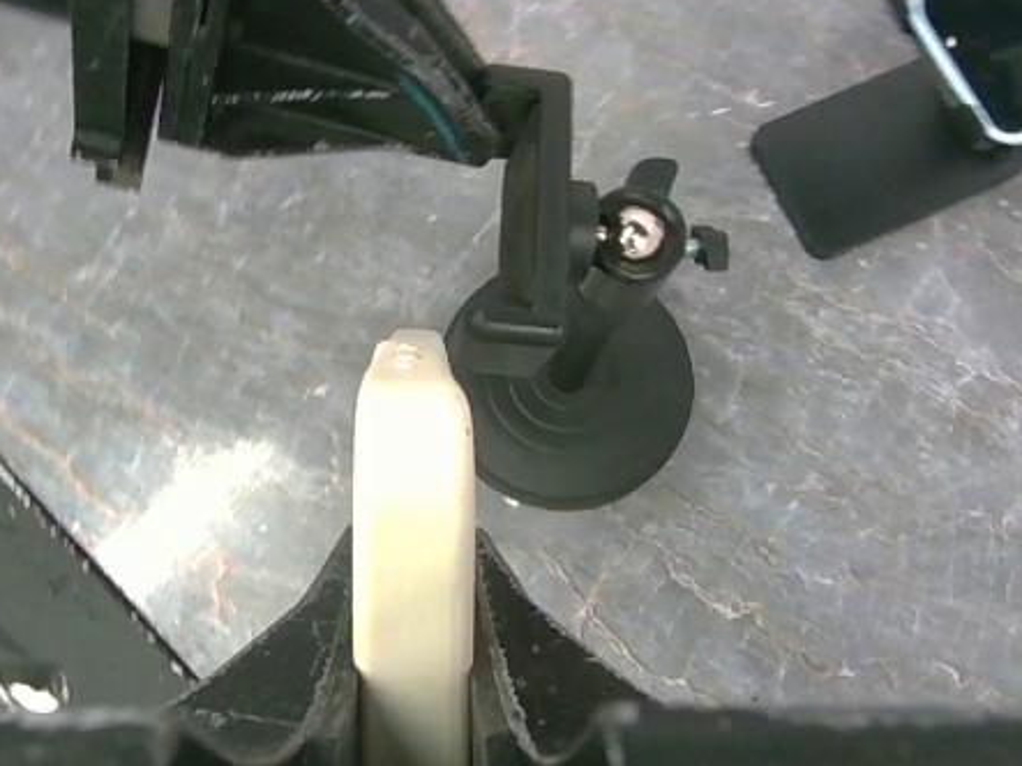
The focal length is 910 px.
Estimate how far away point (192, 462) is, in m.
0.404
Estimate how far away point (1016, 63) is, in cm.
32.0
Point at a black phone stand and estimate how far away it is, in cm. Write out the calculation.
Location: (875, 158)
Edge pixels: (862, 84), (920, 217)
Size in the image = sqrt((920 - 862)**2 + (217 - 84)**2) = 145 px
Actual size ~ 6.9 cm
Distance from the camera = focal length * actual size / size in the image = 910 * 6.9 / 145 = 43.3 cm
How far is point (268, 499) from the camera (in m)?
0.400
